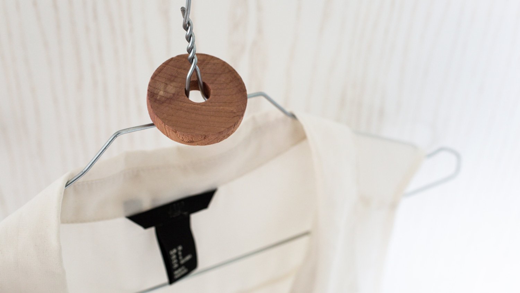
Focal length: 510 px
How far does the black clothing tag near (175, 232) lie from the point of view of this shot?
0.328 m.
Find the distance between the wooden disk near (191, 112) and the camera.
0.240 m.
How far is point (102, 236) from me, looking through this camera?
0.310 m.
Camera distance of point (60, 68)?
0.337 m.
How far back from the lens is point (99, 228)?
0.307 m.
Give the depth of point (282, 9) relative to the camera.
0.382 m.
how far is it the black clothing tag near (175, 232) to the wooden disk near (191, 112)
0.115 m.
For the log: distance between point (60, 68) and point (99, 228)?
0.110 m.
